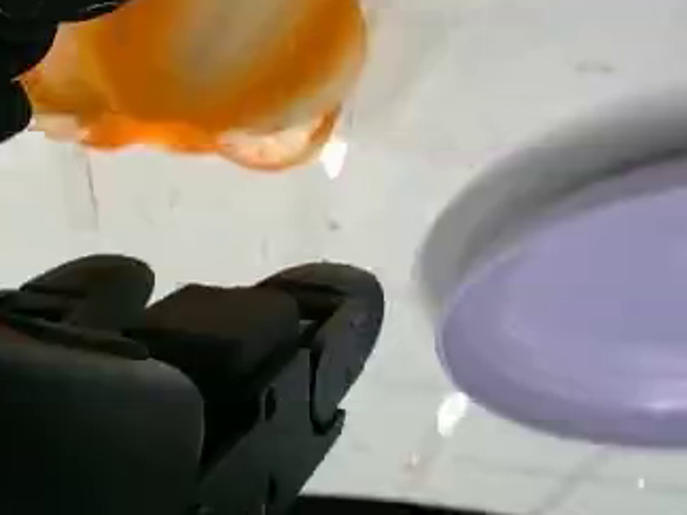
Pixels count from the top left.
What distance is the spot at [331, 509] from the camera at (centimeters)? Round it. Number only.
86

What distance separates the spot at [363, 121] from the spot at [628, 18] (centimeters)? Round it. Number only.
8

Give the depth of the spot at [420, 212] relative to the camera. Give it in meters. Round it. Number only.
0.30

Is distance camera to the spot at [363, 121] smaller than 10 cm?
No.

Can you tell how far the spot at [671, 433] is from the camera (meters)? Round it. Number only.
0.39

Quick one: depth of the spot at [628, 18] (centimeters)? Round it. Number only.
22

